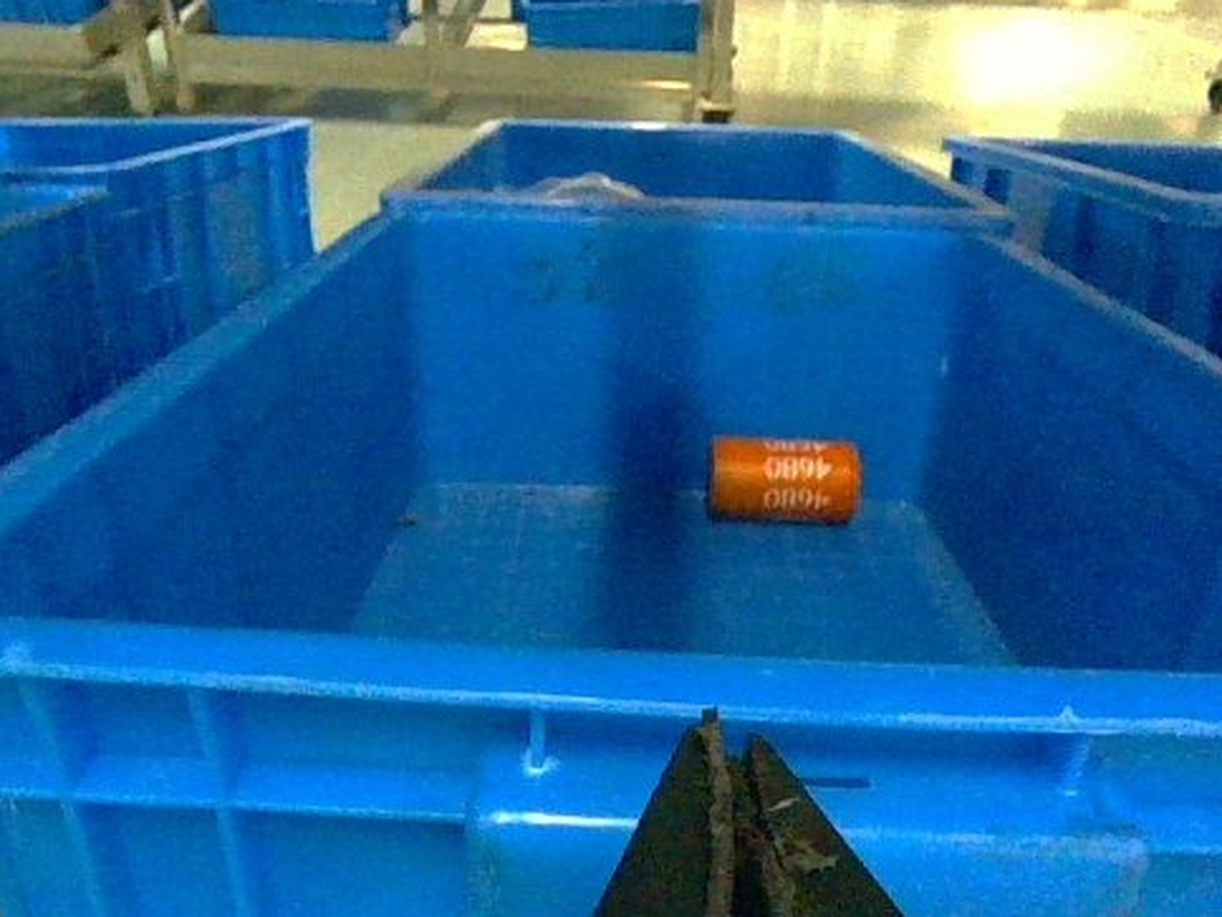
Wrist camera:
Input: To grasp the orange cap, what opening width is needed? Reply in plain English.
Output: 4.2 cm wide.
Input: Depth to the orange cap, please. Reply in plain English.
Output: Close to 53.7 cm.
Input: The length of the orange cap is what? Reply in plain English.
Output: close to 7.9 cm
